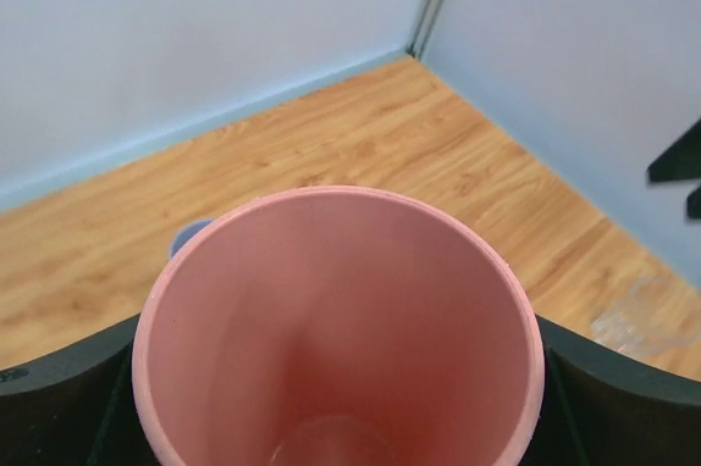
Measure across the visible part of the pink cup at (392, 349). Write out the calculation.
Actual span ≈ 7.5 cm
Endpoints: (134, 349), (541, 349)
Apparent span = 541 − 134 = 407 px
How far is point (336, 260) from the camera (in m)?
0.121
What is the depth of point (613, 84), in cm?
70.4
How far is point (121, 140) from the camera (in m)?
0.624
